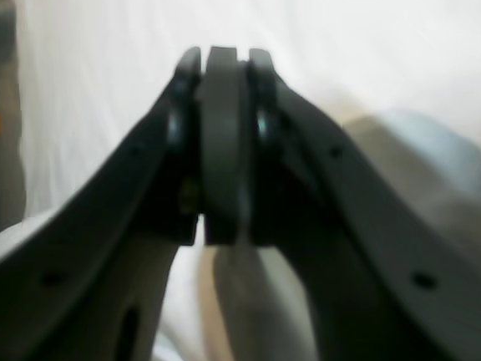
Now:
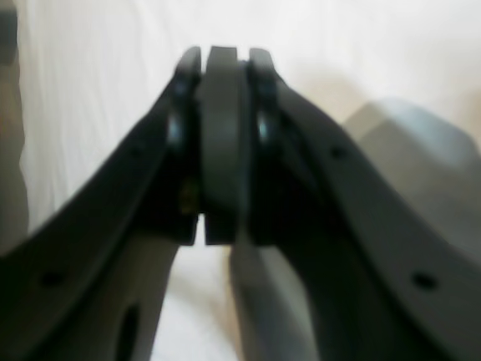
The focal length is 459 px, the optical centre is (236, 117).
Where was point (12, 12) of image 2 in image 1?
[10, 10]
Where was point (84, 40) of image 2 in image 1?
[76, 17]
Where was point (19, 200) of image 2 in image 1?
[17, 189]
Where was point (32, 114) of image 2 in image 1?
[29, 101]
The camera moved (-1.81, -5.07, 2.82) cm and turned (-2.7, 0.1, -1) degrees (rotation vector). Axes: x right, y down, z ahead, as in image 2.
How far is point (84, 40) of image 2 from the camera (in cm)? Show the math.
Match in image 1: (76, 17)
Lens distortion: small
With the camera's turn undone = (76, 17) rotated by (2.7, -0.1, 1) degrees = (75, -9)
Shift in y = -9 - 40 = -49 px
Pixels from centre = -9 - 117 = -126 px
Depth = (focal length · move down - pixels from centre · move ahead) / shift = (459 · (-5.07) - (-126) · 2.82) / (-49) = (-2327.13 - (-355.32)) / (-49) = -1971.81 / (-49) = 40.2 cm
